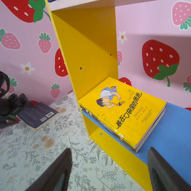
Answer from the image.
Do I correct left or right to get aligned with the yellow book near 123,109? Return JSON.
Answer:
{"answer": "right"}
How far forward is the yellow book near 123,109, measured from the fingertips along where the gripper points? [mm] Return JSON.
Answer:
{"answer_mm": 169}
